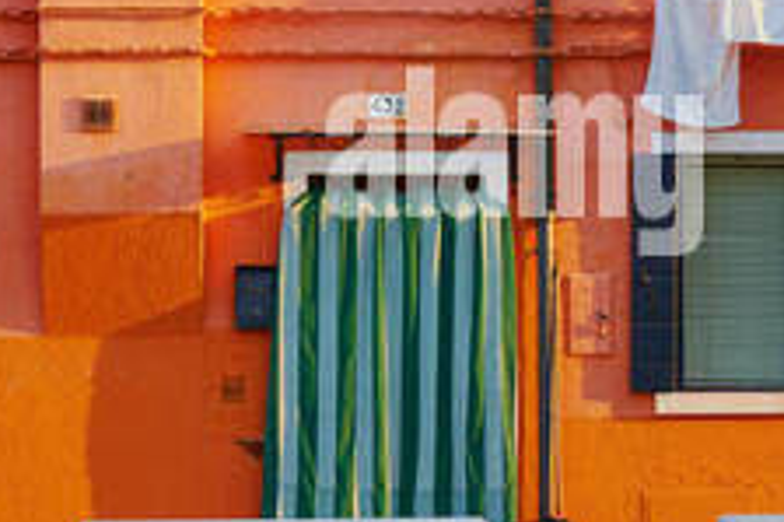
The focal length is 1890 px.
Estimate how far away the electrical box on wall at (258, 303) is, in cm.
1084.4
